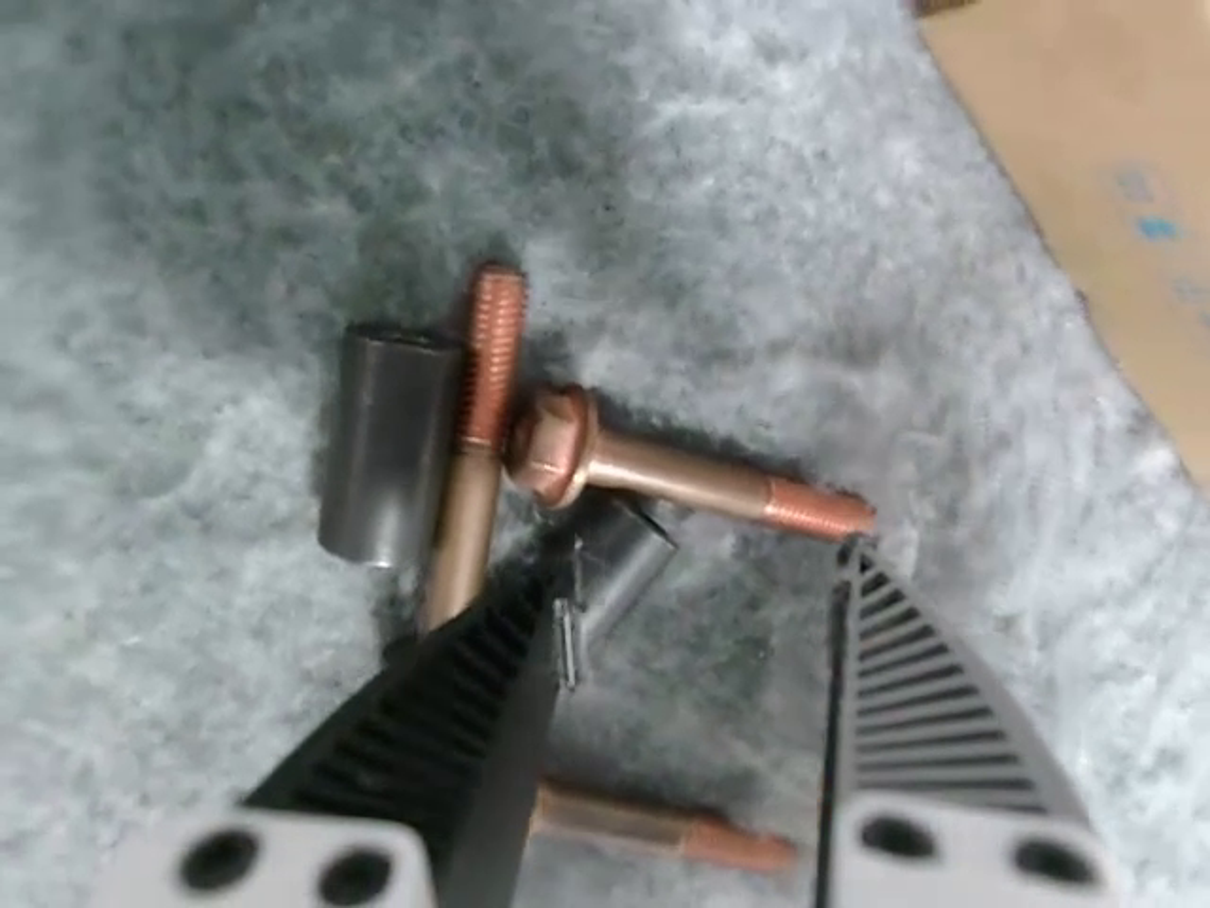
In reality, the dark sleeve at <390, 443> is 17 millimeters wide.
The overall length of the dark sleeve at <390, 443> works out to 36 millimeters.
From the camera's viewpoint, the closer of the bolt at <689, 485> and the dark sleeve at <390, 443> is the dark sleeve.
